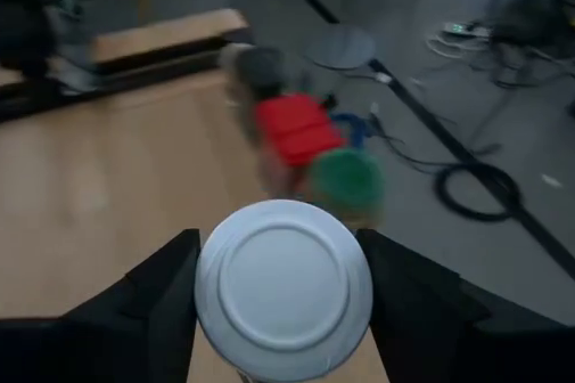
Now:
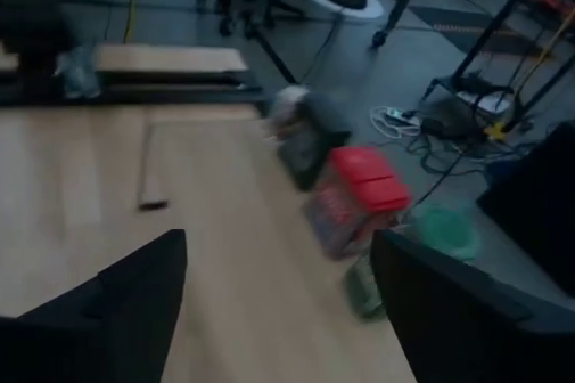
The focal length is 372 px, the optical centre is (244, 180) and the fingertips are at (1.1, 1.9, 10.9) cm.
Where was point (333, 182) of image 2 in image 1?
[271, 138]
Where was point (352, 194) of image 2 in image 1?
[276, 149]
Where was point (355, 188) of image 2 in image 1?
[278, 143]
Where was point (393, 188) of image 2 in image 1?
[314, 138]
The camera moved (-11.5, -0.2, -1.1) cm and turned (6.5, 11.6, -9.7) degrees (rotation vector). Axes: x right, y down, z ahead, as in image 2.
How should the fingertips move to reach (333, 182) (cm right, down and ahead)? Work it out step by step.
Same point in image 1: (271, 138)
Lens distortion: small
With the camera's turn undone = (271, 138) rotated by (-6.5, -11.6, 9.7) degrees = (199, 179)
Shift in x = 199 - 333 = -134 px
Pixels from centre = 199 - 244 = -45 px
Depth = (focal length * move right - pixels from centre * move ahead) / shift = (372 * (-11.5) - (-45) * (-1.1)) / (-134) = (-4278 - 49.5) / (-134) = -4327.5 / (-134) = 32.3 cm
Right of the camera = (x - centre x) * depth / focal length = (333 - 244) * 32.3 / 372 = 7.7 cm
Down from the camera = (y - centre y) * depth / focal length = (182 - 180) * 32.3 / 372 = 0.2 cm
From the fingertips = (right, down, depth) - fingertips = (7.7, 0.2, 32.3) - (1.1, 1.9, 10.9) = (6.6, -1.7, 21.4) cm
If I closed now, would that point be between the fingertips? no
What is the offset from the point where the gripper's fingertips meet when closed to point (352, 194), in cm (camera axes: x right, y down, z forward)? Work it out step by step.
Same point in image 1: (276, 149)
Lens distortion: small
With the camera's turn undone = (276, 149) rotated by (-6.5, -11.6, 9.7) degrees = (202, 191)
Shift in x = 202 - 352 = -150 px
Pixels from centre = 202 - 244 = -42 px
Depth = (focal length * move right - pixels from centre * move ahead) / shift = (372 * (-11.5) - (-42) * (-1.1)) / (-150) = (-4278 - 46.2) / (-150) = -4324.2 / (-150) = 28.8 cm
Right of the camera = (x - centre x) * depth / focal length = (352 - 244) * 28.8 / 372 = 8.4 cm
Down from the camera = (y - centre y) * depth / focal length = (194 - 180) * 28.8 / 372 = 1.1 cm
From the fingertips = (right, down, depth) - fingertips = (8.4, 1.1, 28.8) - (1.1, 1.9, 10.9) = (7.3, -0.8, 17.9) cm
If I closed now, would that point be between the fingertips? no
